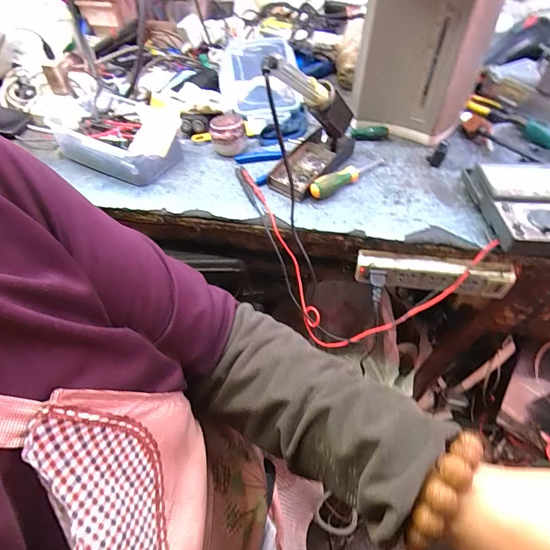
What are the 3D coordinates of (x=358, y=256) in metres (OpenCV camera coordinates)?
(0.124, -0.028, 0.546)

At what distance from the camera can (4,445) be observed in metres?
0.171

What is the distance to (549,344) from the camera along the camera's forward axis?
105.1 cm

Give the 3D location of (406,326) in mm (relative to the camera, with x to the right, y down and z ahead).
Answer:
(380, 148, 1065)

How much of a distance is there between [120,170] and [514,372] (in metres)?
1.172

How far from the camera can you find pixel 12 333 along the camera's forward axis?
17.5 centimetres

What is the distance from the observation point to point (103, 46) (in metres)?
0.901

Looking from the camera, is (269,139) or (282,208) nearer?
(282,208)

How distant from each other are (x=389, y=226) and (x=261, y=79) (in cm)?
42.8

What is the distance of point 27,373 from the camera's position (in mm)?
181

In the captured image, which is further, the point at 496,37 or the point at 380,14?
the point at 496,37

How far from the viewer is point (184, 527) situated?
0.254 meters

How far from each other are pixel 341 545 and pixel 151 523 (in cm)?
88.5

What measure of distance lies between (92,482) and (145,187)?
0.484 metres

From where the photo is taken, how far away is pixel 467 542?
0.229 m

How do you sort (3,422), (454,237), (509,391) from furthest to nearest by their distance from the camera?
(509,391), (454,237), (3,422)

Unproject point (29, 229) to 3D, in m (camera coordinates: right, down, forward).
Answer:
(-0.129, -0.024, 0.194)

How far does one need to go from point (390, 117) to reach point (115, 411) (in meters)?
0.680

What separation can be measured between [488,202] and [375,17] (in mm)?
328

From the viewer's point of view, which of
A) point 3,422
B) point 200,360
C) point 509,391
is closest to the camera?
point 3,422

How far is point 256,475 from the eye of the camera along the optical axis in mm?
394

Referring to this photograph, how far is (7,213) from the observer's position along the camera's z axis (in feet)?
0.614

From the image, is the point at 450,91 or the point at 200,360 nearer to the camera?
the point at 200,360
